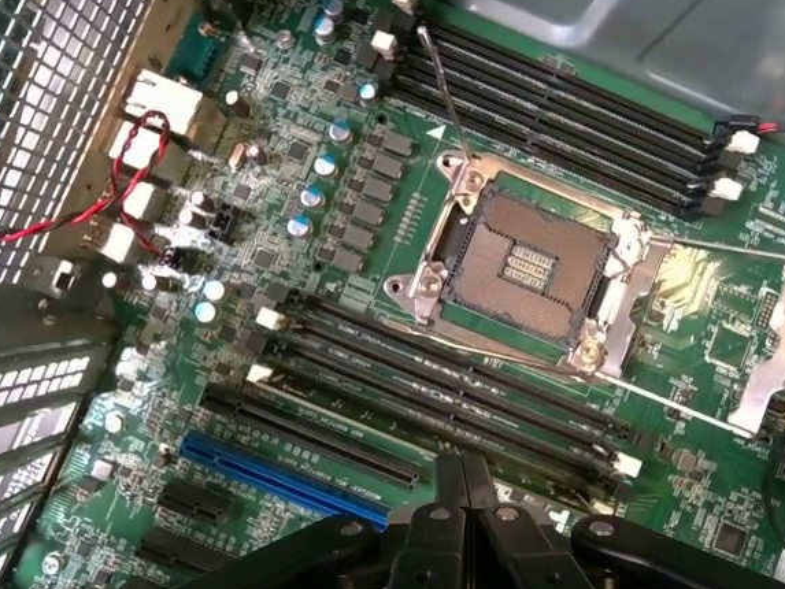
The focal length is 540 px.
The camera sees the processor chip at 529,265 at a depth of 224 millimetres.
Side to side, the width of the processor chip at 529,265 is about 57 millimetres.
